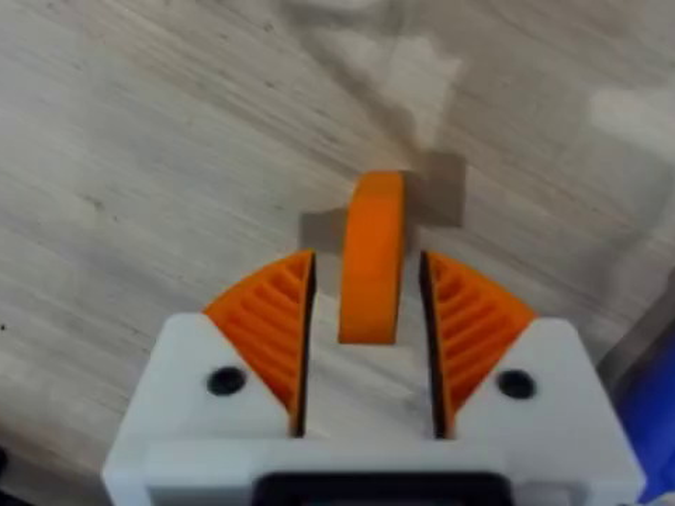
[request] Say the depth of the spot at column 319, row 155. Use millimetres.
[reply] The spot at column 319, row 155 sits about 241mm away.
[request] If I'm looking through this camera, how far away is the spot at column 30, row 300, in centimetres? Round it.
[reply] About 30cm from the camera.
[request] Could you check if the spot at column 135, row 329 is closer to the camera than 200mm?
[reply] no
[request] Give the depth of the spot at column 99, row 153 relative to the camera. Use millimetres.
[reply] It's roughly 258mm from the lens.
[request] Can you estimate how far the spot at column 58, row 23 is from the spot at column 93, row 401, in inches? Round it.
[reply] ~8in
